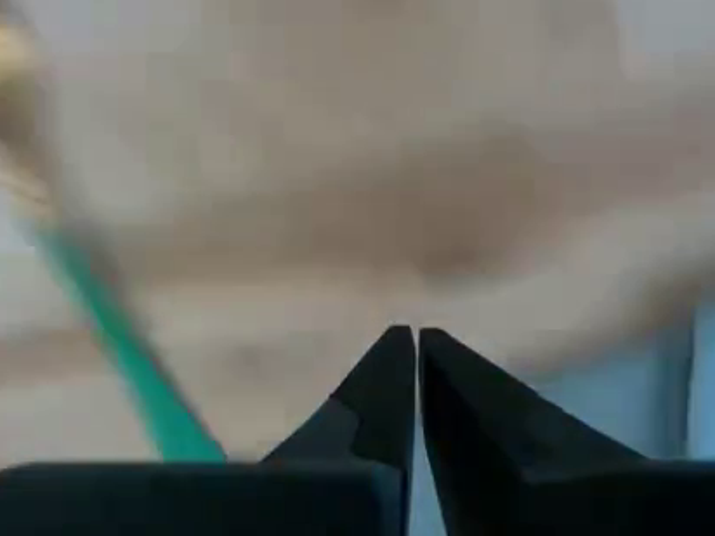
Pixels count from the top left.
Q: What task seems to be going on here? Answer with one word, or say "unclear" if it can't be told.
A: Unclear
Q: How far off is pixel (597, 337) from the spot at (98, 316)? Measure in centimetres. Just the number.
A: 16.0
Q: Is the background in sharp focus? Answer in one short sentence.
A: No, the background is very blurry.
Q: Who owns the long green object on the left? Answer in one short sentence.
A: I can't tell from the photo who owns it.
